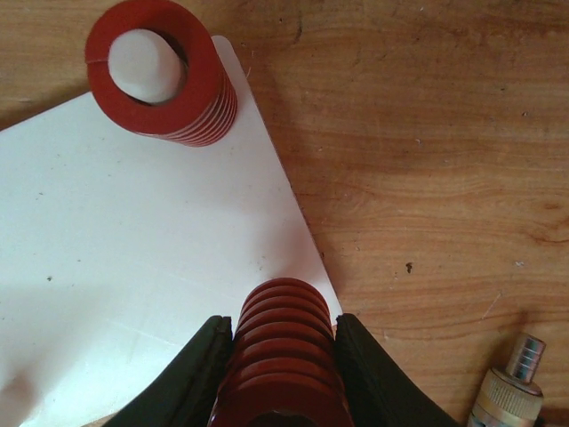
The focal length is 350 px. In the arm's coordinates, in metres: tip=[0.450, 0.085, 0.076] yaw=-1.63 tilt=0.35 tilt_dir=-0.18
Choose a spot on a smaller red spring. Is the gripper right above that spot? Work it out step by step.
Smaller red spring: at (283, 375)
Spot straight below the gripper: (284, 330)
Error right in the image ≈ -0.001 m
Error up in the image ≈ 0.000 m
Image right, in the arm's axes = (cos(yaw), sin(yaw)) = (cos(-1.63), sin(-1.63)) = (-0.059, -0.998)
Image up, in the arm's axes = (-sin(yaw), cos(yaw)) = (0.998, -0.059)
Move = error right × image right + error up × image up = -0.001 × (-0.059, -0.998) + 0.000 × (0.998, -0.059) = (0.000, 0.001) m
Target = tip + move = (0.450, 0.085) + (0.000, 0.001) = (0.450, 0.086) m
Length of the move = √(0.000² + 0.001²) = 0.001 m
Lined up (within 0.02 m)? 0.001 < 0.02, so yes
